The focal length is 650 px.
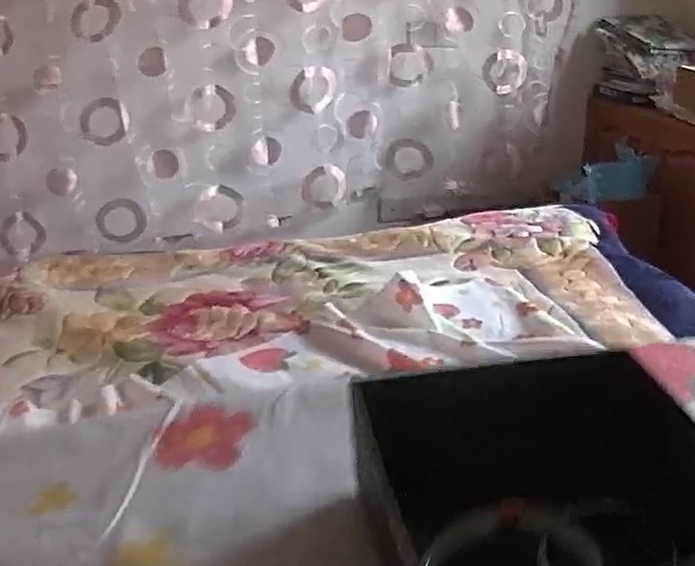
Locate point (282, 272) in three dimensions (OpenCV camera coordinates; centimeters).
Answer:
(-12.3, -2.2, 123.5)

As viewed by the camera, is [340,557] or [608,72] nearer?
[340,557]

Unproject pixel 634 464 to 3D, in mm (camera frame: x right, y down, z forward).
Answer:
(124, 76, 253)

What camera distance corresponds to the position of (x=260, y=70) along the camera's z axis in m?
1.89

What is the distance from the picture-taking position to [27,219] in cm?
186.5

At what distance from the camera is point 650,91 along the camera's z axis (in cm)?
187.8

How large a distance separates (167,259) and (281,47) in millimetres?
875

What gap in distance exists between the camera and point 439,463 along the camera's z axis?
270mm

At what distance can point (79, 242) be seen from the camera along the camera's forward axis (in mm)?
1936

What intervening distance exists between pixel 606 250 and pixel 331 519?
3.675 feet

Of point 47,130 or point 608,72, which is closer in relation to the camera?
point 47,130

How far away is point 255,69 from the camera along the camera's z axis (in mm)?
1881

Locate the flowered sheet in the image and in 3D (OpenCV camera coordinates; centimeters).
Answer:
(294, 555), at (-2.4, 10.7, 24.3)

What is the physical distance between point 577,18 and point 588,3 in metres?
0.07

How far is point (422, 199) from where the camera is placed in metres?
2.14

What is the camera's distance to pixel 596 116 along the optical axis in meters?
2.08

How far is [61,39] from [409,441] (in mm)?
1874

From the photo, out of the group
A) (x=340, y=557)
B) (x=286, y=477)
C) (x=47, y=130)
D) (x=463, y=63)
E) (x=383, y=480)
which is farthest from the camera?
(x=463, y=63)
